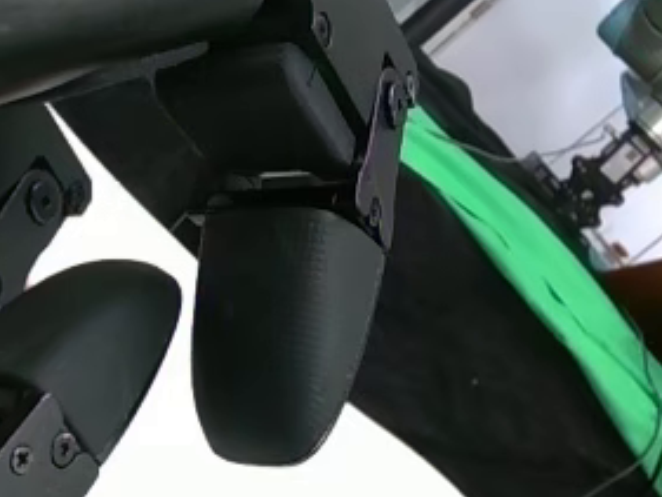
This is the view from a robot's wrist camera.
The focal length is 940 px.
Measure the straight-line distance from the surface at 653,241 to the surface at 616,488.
Straight line: 1.06 m.
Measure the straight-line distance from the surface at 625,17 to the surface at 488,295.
Straight line: 0.59 m.
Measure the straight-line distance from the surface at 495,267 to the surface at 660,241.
Straight line: 1.16 m.
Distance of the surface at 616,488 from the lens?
Roughly 0.89 m from the viewpoint.
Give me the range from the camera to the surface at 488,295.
Around 0.83 m.
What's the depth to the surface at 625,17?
1.24 m from the camera.
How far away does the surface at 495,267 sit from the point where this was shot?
Depth: 0.82 m.
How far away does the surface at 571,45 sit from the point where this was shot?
Roughly 1.84 m.
